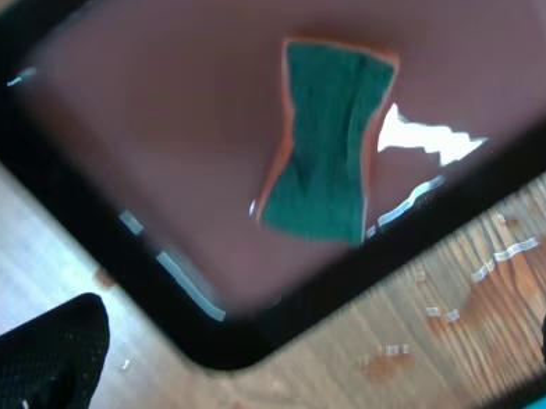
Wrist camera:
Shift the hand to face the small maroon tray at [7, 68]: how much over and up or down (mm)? 141 mm to the left, 21 mm up.
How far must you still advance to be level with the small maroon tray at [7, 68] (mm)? About 125 mm.
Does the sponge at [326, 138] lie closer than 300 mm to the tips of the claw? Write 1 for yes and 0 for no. 1
